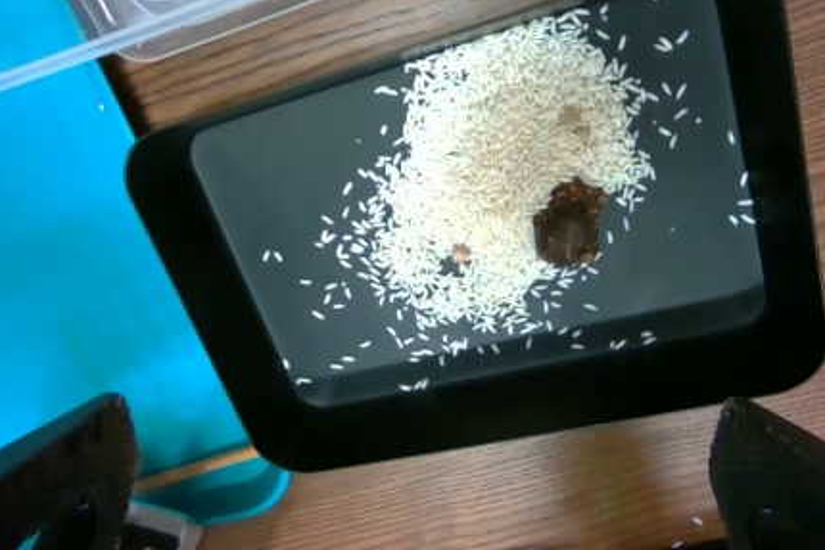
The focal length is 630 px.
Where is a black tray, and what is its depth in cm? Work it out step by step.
Position in the image: (708, 282)
Edge pixels: (206, 345), (803, 152)
Size in the image = √((803 − 206)² + (345 − 152)²) = 627 px
Real size ≈ 28.3 cm
Distance = focal length × real size ÷ size in the image = 630 × 28.3 ÷ 627 = 28.4 cm
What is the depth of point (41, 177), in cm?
32.7
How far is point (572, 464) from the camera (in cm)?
34.3
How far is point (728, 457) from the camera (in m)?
0.090
